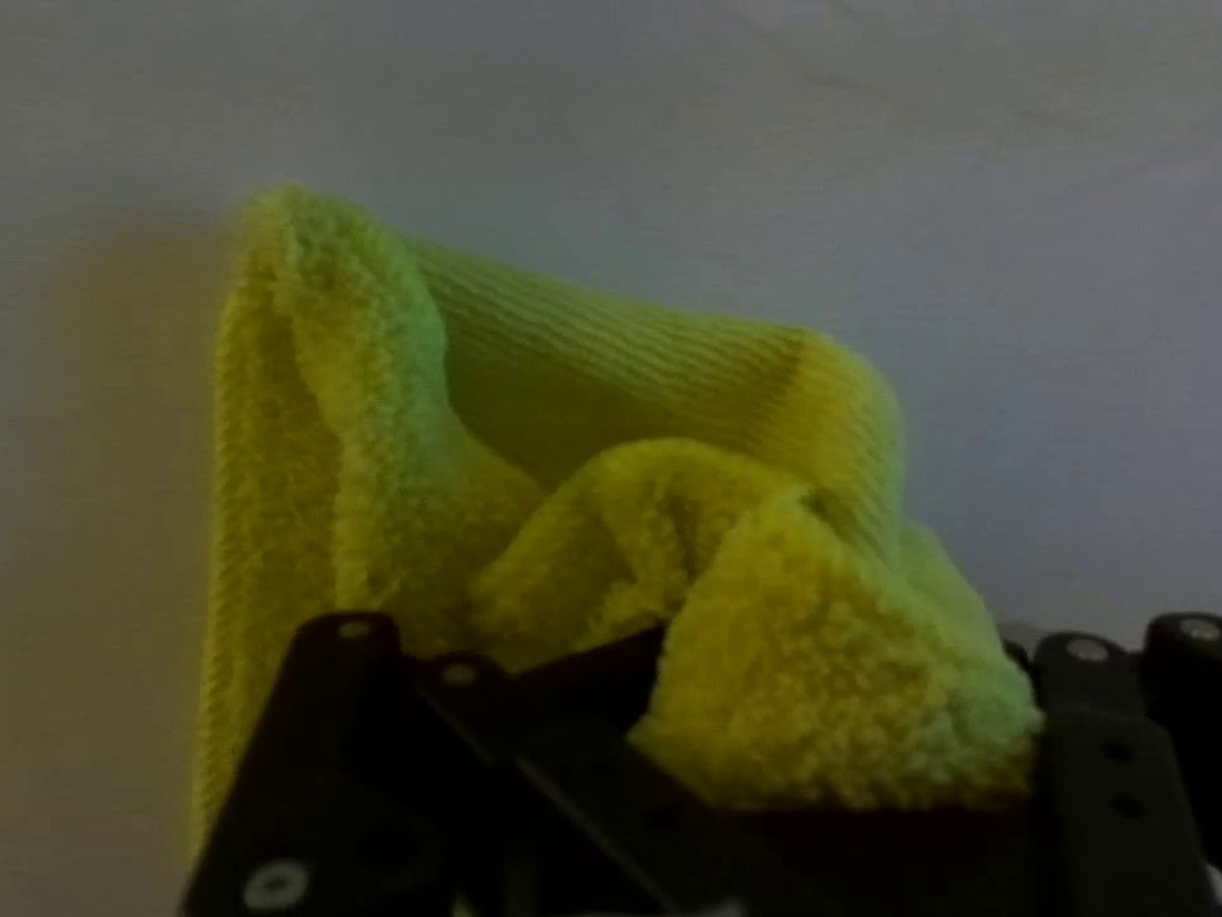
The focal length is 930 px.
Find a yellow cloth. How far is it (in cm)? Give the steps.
Pixel: (547, 466)
Opposite edges: (217, 507), (900, 490)
Size in the image = sqrt((900 - 217)^2 + (507 - 490)^2) = 683 px
Actual size: about 9.8 cm
Depth = focal length * actual size / size in the image = 930 * 9.8 / 683 = 13.3 cm
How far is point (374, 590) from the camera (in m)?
0.131
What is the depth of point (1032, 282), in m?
0.151
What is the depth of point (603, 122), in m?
0.143
